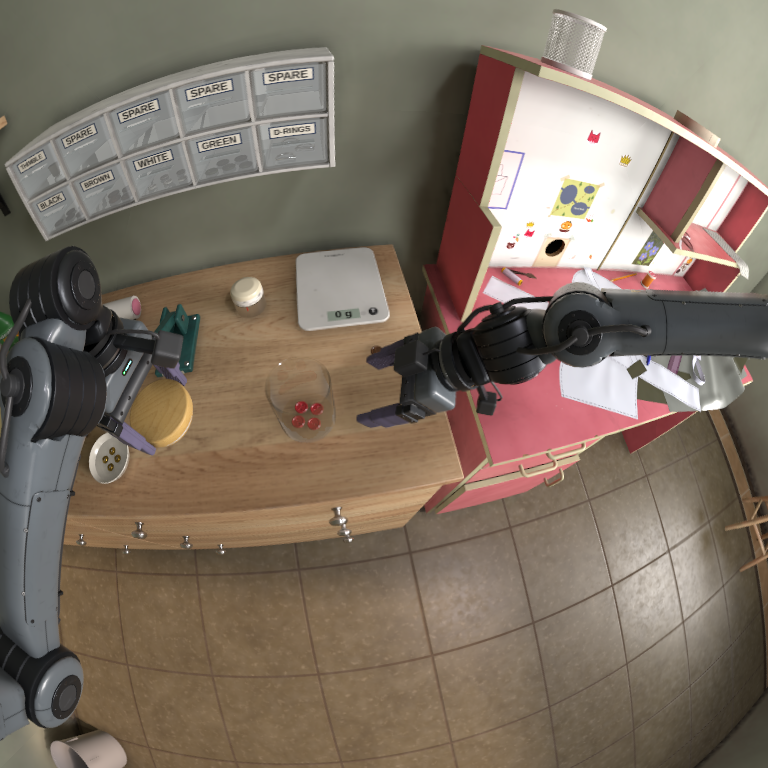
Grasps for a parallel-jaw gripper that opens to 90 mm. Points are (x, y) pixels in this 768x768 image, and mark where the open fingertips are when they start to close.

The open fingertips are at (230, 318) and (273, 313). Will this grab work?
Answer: No

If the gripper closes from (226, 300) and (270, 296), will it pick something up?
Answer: Yes

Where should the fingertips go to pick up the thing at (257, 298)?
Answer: [[229, 305], [268, 290]]

